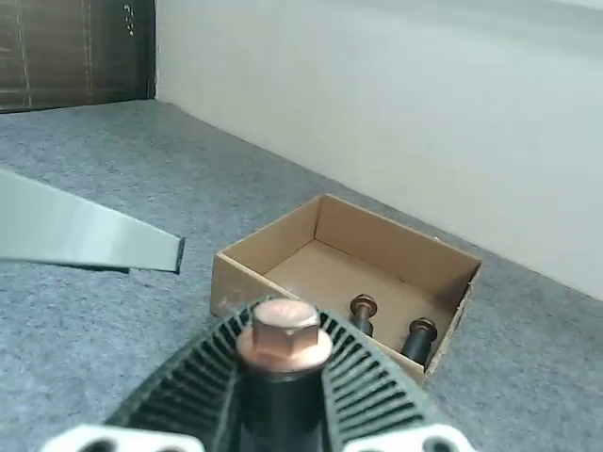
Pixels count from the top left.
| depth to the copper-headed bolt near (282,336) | 4 in |
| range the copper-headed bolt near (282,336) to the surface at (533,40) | 16 in |
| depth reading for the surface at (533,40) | 15 in |
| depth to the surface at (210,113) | 26 in |
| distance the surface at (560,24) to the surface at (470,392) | 12 in |
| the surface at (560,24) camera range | 14 in |
